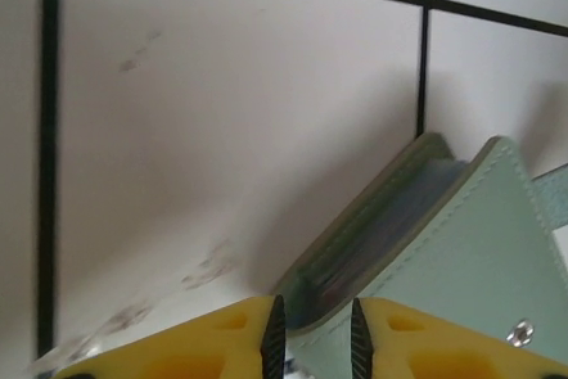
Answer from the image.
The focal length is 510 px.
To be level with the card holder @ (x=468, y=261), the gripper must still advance three centimetres.
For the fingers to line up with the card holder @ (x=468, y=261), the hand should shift four centimetres right.
